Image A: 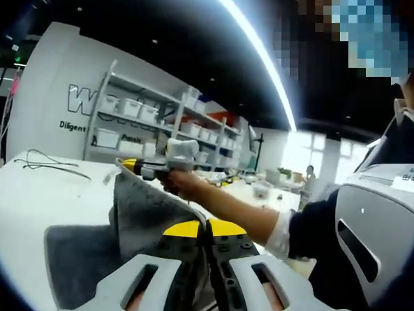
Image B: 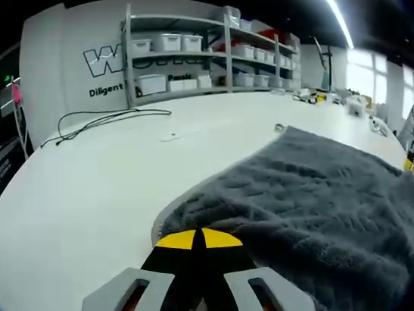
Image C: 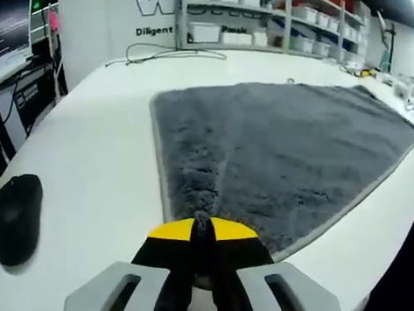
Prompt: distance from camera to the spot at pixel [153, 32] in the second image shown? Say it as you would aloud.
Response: one hundred ninety centimetres

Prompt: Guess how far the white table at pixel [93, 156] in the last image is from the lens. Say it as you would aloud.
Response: nineteen centimetres

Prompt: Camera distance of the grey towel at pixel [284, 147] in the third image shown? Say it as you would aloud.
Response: twenty centimetres

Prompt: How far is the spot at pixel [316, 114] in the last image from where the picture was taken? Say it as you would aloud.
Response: twenty-nine centimetres

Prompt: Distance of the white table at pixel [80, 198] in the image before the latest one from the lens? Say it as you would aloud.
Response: sixteen centimetres

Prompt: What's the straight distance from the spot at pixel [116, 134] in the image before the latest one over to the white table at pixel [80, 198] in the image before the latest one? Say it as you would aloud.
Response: twenty-six centimetres

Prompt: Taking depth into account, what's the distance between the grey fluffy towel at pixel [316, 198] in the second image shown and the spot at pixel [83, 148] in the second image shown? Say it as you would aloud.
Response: forty-six centimetres

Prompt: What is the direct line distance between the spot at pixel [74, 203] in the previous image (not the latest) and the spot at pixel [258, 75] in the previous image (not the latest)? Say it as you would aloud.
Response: three hundred sixty-one centimetres

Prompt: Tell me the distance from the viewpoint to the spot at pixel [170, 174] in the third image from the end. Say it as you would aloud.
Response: thirty-four centimetres

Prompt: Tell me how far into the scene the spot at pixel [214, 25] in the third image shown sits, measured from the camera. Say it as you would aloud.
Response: two hundred centimetres

